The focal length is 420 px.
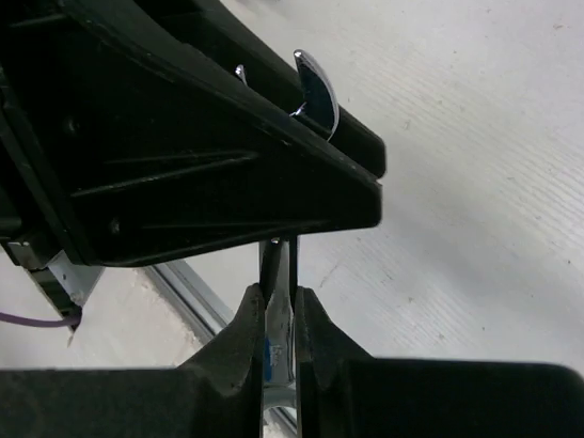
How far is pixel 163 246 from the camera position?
0.12 m

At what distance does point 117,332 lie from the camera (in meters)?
0.42

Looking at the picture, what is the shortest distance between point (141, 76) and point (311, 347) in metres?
0.07

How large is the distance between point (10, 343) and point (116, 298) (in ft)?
0.67

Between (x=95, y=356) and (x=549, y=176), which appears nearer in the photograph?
(x=549, y=176)

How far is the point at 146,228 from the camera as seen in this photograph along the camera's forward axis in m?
0.12

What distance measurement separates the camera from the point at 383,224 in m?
0.31

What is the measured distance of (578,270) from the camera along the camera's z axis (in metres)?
0.26

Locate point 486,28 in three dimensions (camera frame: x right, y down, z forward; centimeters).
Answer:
(12.8, -12.5, 28.0)

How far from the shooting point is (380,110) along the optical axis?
12.21 inches

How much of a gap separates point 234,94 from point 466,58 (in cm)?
24.0

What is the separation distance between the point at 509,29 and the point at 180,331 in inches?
13.84

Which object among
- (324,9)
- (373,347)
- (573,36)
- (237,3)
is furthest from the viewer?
(237,3)

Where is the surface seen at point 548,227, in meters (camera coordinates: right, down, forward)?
(0.159, 0.005, 0.262)

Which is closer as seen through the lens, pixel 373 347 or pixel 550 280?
pixel 550 280

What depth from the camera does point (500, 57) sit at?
27.6 centimetres

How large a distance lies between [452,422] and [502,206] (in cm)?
27.4

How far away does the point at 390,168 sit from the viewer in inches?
12.05

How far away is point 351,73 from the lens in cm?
32.0

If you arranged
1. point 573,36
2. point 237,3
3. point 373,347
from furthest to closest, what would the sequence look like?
point 237,3 → point 373,347 → point 573,36

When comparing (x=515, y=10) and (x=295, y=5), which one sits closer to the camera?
(x=515, y=10)

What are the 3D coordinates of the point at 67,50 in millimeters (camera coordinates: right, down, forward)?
(-50, -37, 92)

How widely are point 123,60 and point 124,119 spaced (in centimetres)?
1.5
